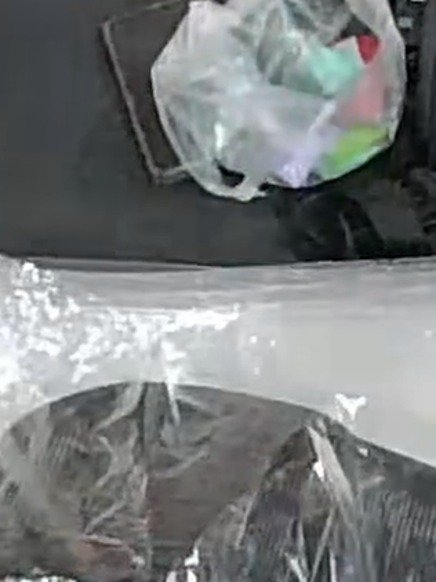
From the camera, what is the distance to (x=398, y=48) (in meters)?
0.601

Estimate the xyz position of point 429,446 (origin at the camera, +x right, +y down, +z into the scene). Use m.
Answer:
(0.094, 0.069, 0.461)

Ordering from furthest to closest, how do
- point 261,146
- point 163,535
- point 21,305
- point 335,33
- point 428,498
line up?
point 335,33 > point 261,146 > point 21,305 > point 428,498 > point 163,535

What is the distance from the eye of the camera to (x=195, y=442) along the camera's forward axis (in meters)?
0.414

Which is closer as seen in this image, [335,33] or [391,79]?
[391,79]

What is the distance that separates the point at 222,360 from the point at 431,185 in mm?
172

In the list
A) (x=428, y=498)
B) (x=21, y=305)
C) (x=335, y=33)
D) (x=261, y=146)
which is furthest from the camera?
(x=335, y=33)

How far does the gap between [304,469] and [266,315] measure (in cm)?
11.7

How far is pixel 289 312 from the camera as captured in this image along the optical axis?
1.683 feet

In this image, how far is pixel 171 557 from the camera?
0.369 m

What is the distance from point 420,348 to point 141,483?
0.520 ft

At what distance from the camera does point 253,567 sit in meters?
0.384

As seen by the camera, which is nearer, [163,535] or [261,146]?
[163,535]

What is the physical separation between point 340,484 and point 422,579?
0.054m

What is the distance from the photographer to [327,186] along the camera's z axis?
611mm

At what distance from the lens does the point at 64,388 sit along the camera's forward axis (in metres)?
0.488

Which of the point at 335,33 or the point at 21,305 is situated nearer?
the point at 21,305

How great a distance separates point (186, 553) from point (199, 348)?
0.150m

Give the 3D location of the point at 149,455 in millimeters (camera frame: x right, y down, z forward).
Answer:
(-26, 63, 410)

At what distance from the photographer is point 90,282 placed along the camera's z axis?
0.510 meters

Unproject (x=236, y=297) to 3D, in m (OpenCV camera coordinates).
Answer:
(0.010, 0.003, 0.522)

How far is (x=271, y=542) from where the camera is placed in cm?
39.2

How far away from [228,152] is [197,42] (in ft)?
0.243
